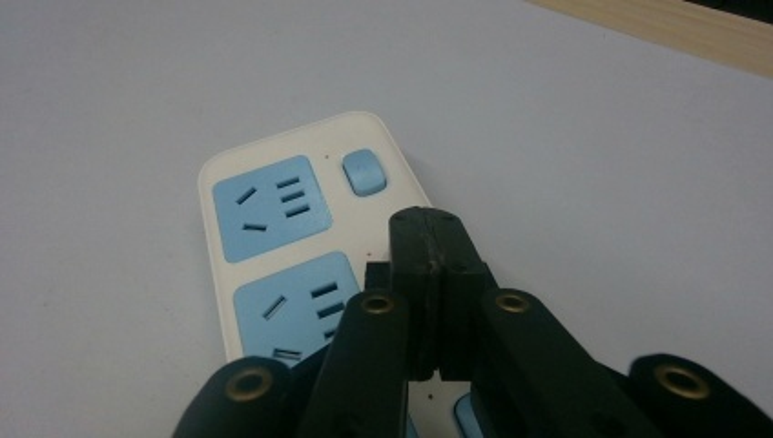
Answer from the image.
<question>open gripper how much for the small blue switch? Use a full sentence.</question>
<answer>A grasp on the small blue switch requires a jaw opening of about 0.011 m.</answer>
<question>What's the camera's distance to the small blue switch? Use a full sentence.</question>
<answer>The small blue switch appears at a camera distance of 0.132 m.</answer>
